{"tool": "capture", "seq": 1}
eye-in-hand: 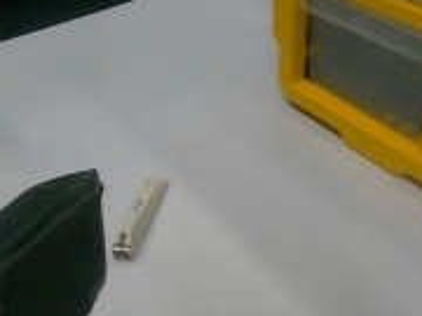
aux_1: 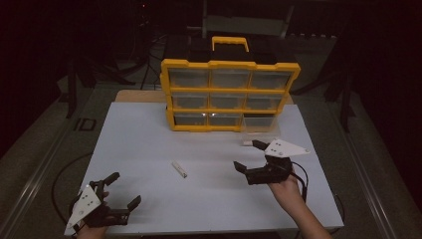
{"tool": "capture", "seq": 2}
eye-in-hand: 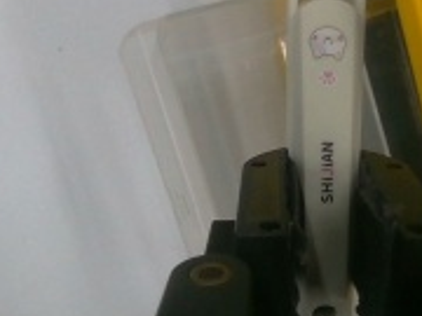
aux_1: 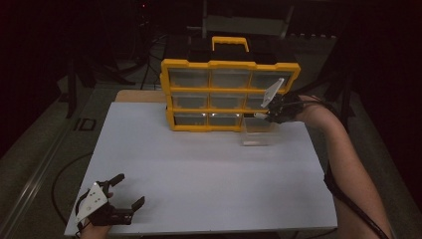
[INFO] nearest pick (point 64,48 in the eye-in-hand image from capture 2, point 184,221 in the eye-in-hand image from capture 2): Point 184,221 in the eye-in-hand image from capture 2.
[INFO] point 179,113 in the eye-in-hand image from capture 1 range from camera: 42.6 centimetres.
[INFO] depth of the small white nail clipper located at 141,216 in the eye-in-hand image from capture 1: 32.9 centimetres.
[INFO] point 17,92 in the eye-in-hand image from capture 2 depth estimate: 25.4 centimetres.
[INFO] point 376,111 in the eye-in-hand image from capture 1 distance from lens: 35.8 centimetres.
